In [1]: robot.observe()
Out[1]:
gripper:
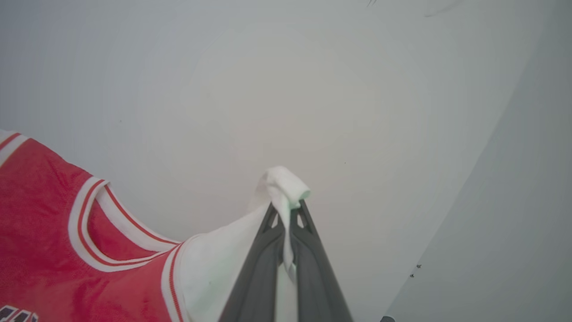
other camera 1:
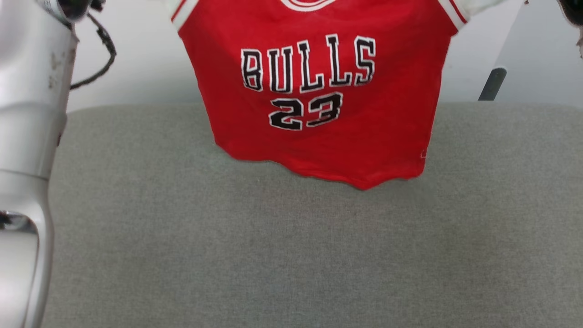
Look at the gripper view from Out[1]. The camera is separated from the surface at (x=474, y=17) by 29.5 centimeters.
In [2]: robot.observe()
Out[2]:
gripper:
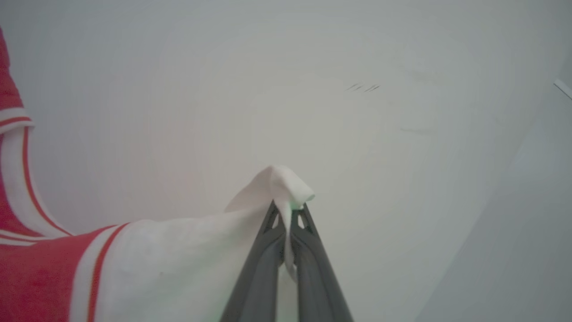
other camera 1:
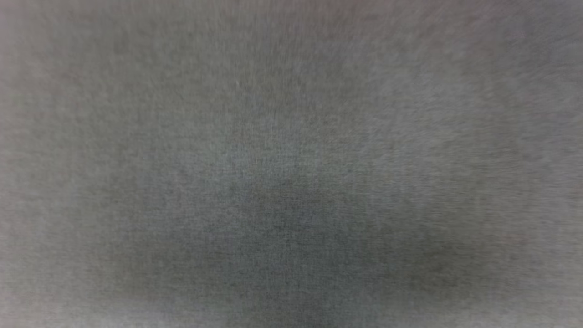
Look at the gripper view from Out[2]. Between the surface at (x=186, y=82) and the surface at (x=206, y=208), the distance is 17.3 centimeters.
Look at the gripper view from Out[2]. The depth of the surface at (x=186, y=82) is 29.7 centimeters.
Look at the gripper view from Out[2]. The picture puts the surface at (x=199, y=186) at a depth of 27.7 centimeters.
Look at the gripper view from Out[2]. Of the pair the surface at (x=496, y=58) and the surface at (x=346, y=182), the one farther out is the surface at (x=496, y=58).
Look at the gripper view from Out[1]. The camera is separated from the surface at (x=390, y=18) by 31.5 centimeters.
